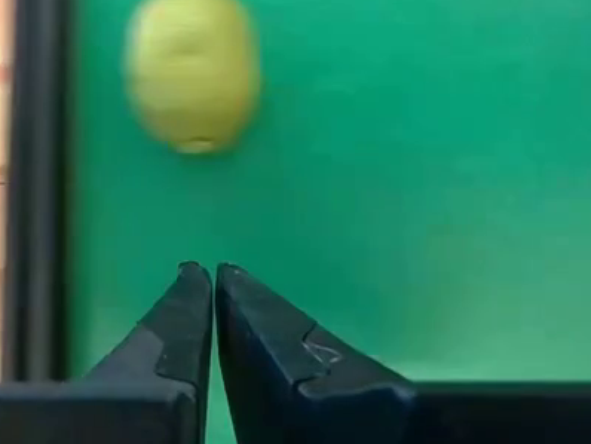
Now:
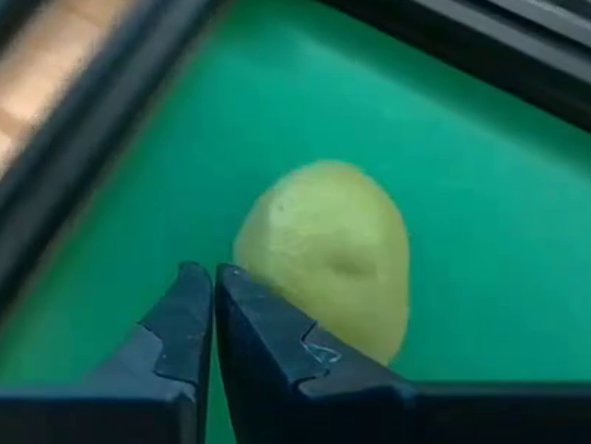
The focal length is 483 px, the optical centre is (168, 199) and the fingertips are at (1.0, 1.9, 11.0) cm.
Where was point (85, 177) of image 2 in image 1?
[60, 82]
